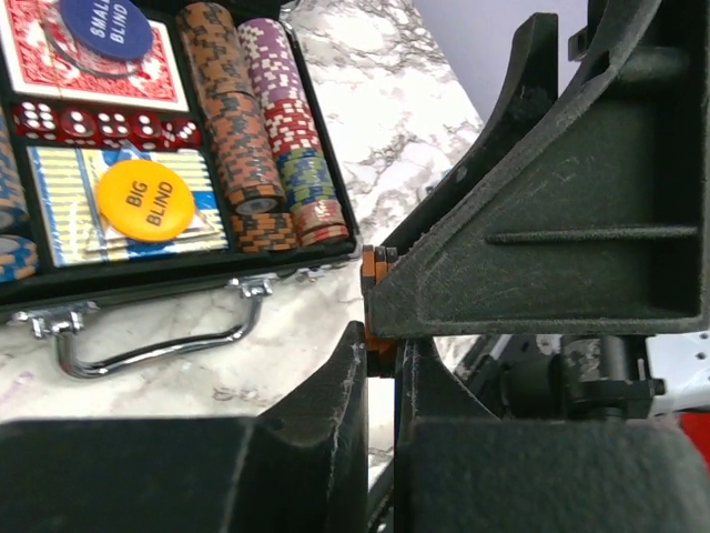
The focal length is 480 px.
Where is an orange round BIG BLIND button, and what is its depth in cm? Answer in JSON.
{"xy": [144, 194], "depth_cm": 26.3}
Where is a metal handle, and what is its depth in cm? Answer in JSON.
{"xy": [56, 322], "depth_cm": 22.4}
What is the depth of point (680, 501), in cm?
3.1
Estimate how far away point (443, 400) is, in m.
0.085
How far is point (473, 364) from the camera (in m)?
0.473
